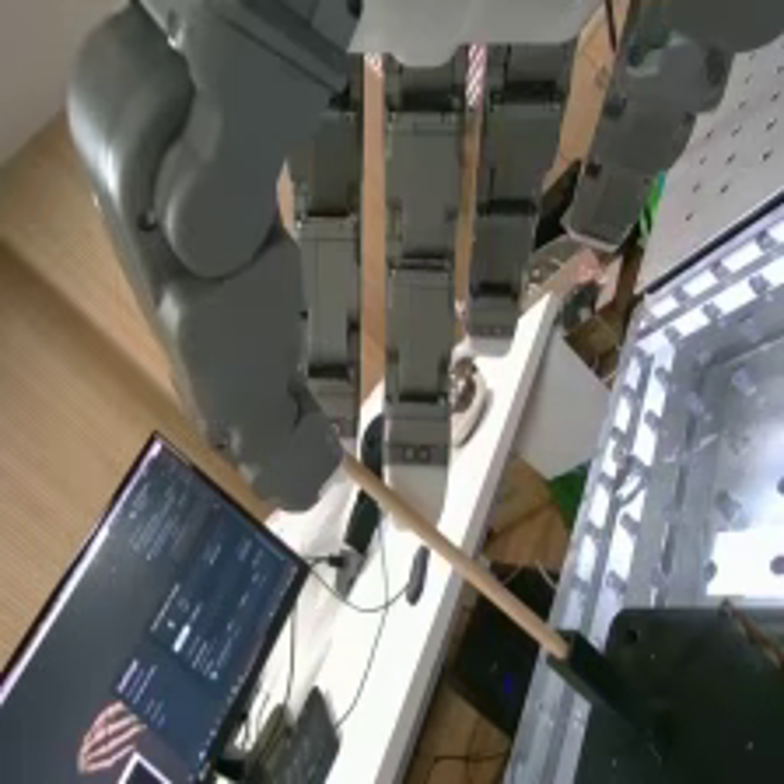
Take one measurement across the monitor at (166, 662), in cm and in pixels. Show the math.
Actual size ~ 32.8 cm
Edges: (54, 591), (240, 709)
Size in pixels = sqrt((240 - 54)**2 + (709 - 591)**2) = 220 px
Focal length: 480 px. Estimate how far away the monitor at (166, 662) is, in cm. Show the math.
Depth = focal length * actual size / size in pixels = 480 * 32.8 / 220 = 71.6 cm
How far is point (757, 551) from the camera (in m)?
0.177
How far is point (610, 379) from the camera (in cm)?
196.1
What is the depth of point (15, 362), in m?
2.283
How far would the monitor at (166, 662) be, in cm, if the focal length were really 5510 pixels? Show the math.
Depth = focal length * actual size / size in pixels = 5510 * 32.8 / 220 = 821.5 cm
